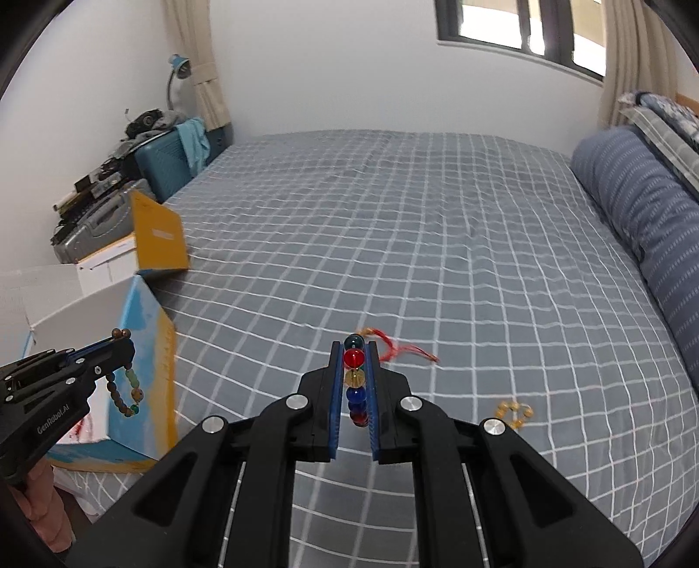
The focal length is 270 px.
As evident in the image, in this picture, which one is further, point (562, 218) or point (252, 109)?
point (252, 109)

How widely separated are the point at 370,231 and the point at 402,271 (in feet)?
0.446

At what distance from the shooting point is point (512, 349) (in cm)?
29.5

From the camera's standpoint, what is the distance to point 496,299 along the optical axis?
1.203ft

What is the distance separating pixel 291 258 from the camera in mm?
474

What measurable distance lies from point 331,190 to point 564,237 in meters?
0.603

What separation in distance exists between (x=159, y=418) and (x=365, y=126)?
1.114m

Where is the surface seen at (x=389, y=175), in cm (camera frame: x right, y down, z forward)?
(9.5, -31.1, 72.5)

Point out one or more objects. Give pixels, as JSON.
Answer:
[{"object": "yellow bead bracelet", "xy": [517, 412]}, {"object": "multicoloured glass bead bracelet", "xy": [355, 380]}]

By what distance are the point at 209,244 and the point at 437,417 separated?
615 mm

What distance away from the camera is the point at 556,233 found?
0.486 metres

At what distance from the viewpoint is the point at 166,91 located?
81.6 centimetres

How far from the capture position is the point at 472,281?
0.400 metres

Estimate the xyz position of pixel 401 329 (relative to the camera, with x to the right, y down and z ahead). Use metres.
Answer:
(0.057, 0.059, 0.340)

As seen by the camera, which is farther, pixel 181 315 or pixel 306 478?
pixel 181 315

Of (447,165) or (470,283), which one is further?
(447,165)

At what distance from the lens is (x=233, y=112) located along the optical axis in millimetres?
1007

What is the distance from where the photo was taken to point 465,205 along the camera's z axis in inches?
23.23
